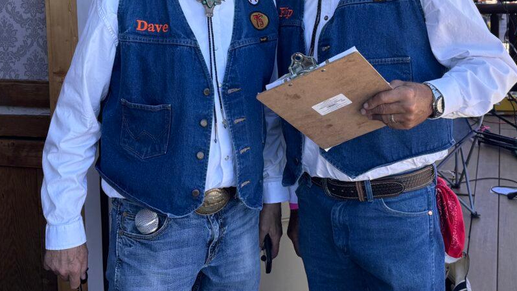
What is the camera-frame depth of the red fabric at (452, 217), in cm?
191.4
